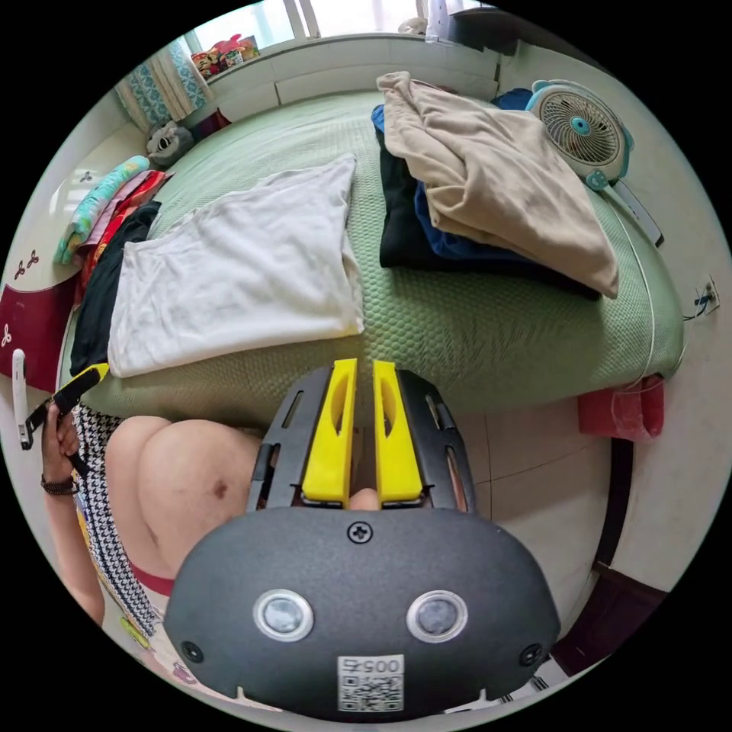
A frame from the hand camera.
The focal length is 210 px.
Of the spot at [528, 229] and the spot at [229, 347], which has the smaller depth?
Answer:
The spot at [528, 229]
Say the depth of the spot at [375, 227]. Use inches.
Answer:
~8.7 in
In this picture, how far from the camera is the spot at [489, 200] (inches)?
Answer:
~3.5 in
